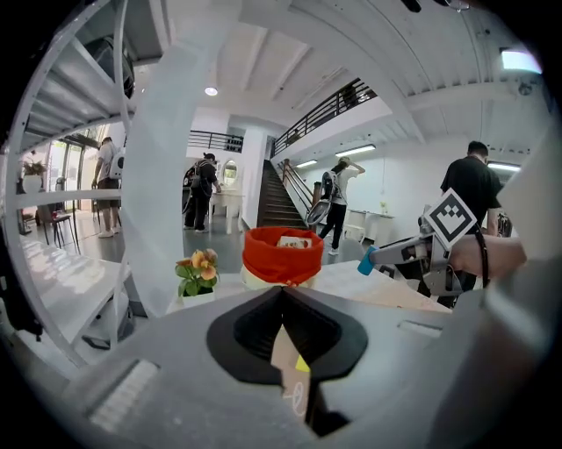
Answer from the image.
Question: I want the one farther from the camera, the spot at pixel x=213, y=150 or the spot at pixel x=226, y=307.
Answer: spot at pixel x=213, y=150

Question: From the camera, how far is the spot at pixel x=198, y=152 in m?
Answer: 4.49

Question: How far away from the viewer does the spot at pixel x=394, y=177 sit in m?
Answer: 2.40

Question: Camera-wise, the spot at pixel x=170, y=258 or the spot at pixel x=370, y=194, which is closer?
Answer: spot at pixel x=170, y=258

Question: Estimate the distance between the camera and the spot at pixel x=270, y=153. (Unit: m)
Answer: 5.98

